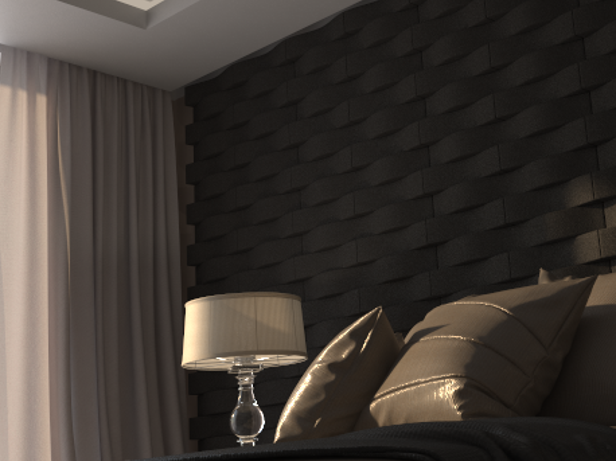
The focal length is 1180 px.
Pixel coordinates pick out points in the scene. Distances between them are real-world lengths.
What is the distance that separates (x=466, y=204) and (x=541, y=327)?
142cm

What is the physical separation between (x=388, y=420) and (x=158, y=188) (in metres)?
2.98

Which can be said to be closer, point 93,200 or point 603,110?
point 603,110

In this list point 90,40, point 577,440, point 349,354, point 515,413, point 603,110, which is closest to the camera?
point 577,440

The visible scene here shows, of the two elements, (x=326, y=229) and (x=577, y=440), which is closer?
(x=577, y=440)

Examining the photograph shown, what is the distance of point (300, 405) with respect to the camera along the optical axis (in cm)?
325

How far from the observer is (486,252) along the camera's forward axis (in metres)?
4.30

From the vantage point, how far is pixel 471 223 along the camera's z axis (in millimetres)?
4403

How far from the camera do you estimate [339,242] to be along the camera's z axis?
494 cm

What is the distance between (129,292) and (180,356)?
40 cm

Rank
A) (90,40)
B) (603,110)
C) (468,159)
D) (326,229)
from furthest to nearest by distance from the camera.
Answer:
(90,40)
(326,229)
(468,159)
(603,110)

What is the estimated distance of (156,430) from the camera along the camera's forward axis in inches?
217

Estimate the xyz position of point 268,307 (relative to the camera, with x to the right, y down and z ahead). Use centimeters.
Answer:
(-14, 27, 439)

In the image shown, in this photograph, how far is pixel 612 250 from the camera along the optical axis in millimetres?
3851

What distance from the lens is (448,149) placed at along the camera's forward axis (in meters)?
4.48

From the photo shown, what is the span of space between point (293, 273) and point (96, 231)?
991mm

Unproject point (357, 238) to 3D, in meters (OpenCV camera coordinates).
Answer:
(0.20, 0.03, 4.89)

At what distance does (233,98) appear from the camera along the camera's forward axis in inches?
223

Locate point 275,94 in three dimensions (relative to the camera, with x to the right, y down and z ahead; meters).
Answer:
(-0.15, -0.62, 5.40)

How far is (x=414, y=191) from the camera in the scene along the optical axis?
461 cm

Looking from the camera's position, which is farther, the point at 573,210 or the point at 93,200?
the point at 93,200

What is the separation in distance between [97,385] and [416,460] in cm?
362

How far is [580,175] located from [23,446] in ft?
8.40
